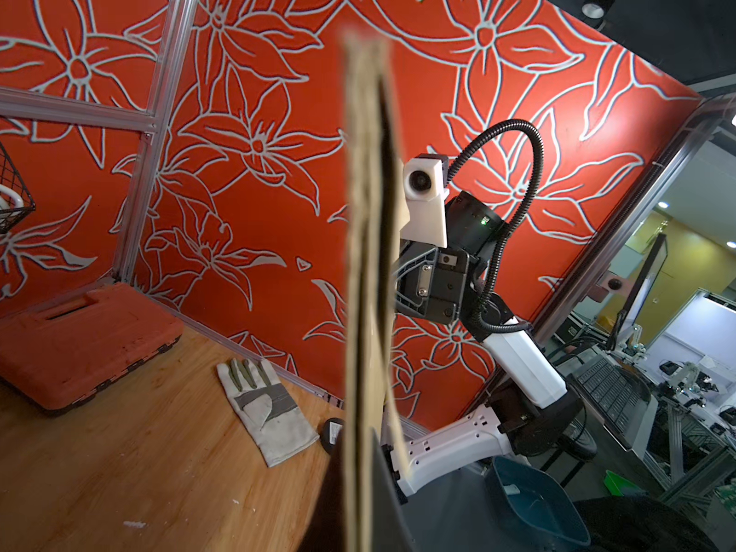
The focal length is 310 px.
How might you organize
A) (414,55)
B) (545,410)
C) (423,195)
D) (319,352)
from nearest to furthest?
(423,195) < (545,410) < (414,55) < (319,352)

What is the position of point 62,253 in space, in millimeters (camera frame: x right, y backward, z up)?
(-660, -639, 45)

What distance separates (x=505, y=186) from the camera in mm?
684

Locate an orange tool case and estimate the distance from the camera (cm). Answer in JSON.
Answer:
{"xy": [71, 344], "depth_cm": 52.9}

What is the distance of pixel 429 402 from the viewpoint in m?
0.882

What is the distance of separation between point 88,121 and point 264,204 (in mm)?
349

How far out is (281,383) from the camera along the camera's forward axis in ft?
2.523

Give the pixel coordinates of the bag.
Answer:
[363,287]

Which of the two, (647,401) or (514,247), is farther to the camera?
(647,401)

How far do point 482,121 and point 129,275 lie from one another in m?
0.968

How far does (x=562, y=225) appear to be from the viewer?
2.298 feet

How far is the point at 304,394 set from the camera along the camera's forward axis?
0.786m

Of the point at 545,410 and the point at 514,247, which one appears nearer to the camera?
the point at 545,410

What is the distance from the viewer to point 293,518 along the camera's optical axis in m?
0.541

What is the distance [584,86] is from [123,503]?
1.034 m

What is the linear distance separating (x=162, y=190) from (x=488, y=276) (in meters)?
0.801

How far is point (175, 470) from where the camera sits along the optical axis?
1.672 feet

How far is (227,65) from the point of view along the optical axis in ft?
2.166

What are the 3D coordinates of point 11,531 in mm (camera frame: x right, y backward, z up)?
(-438, -371, -292)
